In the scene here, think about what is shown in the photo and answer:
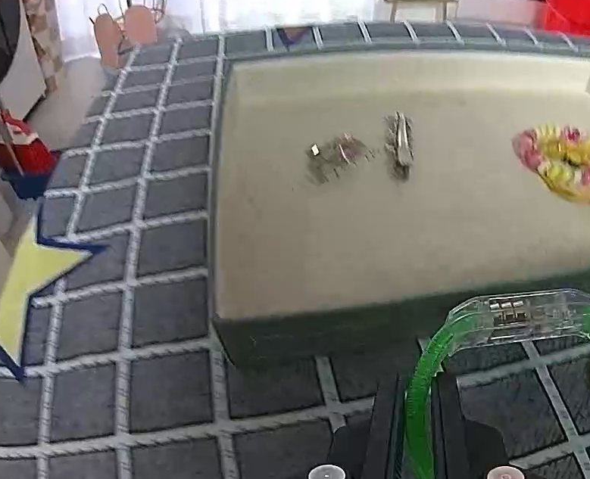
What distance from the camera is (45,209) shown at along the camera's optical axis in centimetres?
26.1

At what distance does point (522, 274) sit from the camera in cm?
19.6

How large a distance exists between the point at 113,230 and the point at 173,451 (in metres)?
0.129

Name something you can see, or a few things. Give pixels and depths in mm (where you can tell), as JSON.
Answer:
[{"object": "silver clip", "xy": [398, 143], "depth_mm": 262}, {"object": "yellow-pink beaded bracelet", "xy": [572, 162]}, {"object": "shallow cream-lined tray", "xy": [300, 340], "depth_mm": 170}]

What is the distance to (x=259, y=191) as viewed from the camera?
24.9 centimetres

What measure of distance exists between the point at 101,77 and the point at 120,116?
1551 mm

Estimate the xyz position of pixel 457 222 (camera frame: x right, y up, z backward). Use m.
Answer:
(0.080, 0.009, -0.222)

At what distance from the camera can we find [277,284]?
0.206 meters

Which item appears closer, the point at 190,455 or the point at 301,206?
the point at 190,455

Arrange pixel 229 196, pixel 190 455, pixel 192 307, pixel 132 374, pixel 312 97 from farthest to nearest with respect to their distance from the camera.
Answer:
pixel 312 97, pixel 229 196, pixel 192 307, pixel 132 374, pixel 190 455

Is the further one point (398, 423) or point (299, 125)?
point (299, 125)

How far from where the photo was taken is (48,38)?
1513 millimetres

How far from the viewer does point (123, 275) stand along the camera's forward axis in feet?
0.731

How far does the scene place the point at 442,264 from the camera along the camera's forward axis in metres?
0.205

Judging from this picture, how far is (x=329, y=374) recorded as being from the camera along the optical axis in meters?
0.178

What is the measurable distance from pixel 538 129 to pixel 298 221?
0.571 ft

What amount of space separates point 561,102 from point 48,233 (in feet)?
1.197

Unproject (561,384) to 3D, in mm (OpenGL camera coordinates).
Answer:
(106, -59, -160)
